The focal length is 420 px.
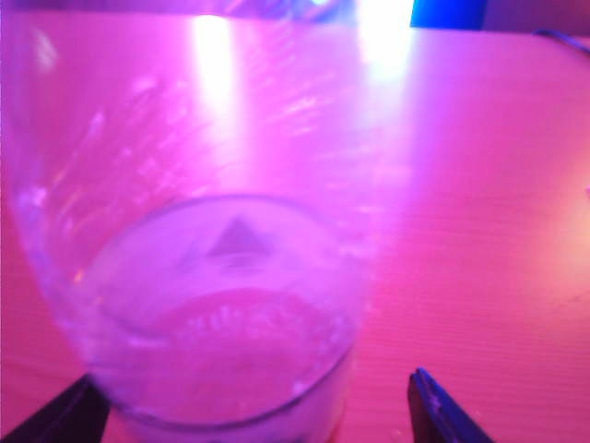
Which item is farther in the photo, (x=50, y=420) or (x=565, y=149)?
(x=565, y=149)

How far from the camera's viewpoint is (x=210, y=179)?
0.344 metres

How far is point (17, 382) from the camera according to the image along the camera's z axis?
20.7cm

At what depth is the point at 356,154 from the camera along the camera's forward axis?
15.16 inches

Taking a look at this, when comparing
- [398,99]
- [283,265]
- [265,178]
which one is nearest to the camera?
[283,265]

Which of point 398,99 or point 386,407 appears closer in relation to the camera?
point 386,407

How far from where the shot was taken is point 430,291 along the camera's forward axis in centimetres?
26.1

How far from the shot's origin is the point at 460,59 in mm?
564

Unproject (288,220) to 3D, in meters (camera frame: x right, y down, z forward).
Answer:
(-0.009, 0.000, 0.315)

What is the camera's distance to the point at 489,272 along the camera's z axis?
10.83 inches

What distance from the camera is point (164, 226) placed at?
0.302 meters

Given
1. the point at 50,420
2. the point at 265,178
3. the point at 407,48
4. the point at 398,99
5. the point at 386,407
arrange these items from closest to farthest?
the point at 50,420, the point at 386,407, the point at 265,178, the point at 398,99, the point at 407,48

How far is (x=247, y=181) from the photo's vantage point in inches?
13.57

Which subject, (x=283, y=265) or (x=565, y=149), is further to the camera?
(x=565, y=149)

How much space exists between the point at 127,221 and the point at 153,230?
2.3cm

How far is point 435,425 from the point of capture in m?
0.085

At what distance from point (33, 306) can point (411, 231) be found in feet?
0.800

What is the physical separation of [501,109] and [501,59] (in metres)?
0.160

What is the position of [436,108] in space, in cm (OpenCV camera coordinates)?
(14.6, -12.0, 45.2)

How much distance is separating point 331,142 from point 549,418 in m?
0.274

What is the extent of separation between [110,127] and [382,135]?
0.839 ft

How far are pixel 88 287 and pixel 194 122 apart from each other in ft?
0.664

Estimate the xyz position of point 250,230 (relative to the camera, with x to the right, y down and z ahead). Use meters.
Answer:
(-0.036, 0.007, 0.304)
